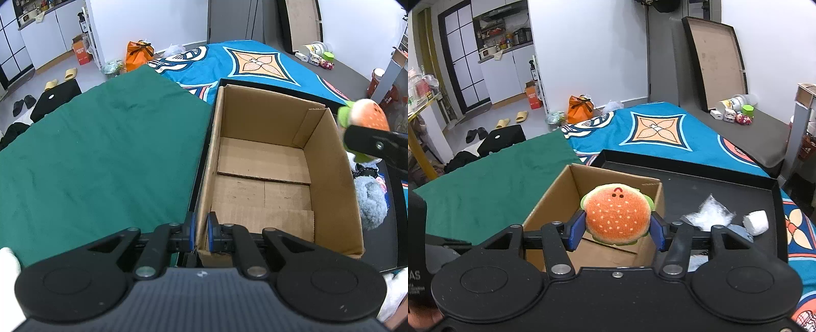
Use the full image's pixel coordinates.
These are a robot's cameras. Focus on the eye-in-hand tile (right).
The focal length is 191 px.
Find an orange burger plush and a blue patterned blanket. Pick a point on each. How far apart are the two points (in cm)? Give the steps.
Orange burger plush: at (617, 213), depth ≈ 11.7 cm
Blue patterned blanket: at (663, 133), depth ≈ 50.3 cm
Offset in the image plane ≈ 17.7 cm
Depth offset = 50.3 − 11.7 = 38.6 cm
Straight-line distance = √(offset in the image plane² + depth offset²) = √(17.7² + 38.6²) = 42.5 cm
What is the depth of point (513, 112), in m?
1.85
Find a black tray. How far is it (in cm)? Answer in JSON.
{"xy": [714, 189], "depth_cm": 33.8}
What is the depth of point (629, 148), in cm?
47.2
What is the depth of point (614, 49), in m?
1.27
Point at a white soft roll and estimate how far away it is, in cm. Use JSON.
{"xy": [756, 222], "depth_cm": 24.0}
